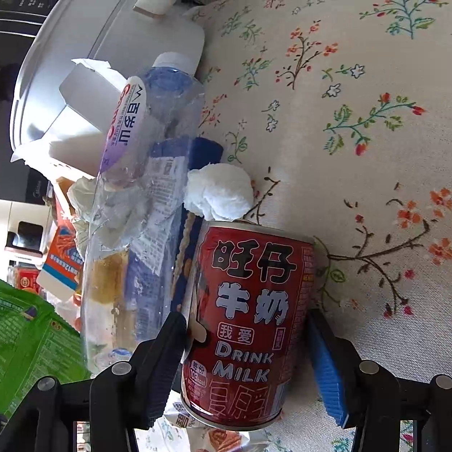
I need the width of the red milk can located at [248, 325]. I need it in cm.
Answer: Something like 4.5 cm.
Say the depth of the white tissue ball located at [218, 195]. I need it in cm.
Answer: Roughly 14.8 cm.
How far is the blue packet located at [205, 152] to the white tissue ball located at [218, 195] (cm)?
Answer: Close to 5.8 cm.
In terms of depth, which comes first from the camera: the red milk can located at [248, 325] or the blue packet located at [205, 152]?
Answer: The red milk can is closer to the camera.
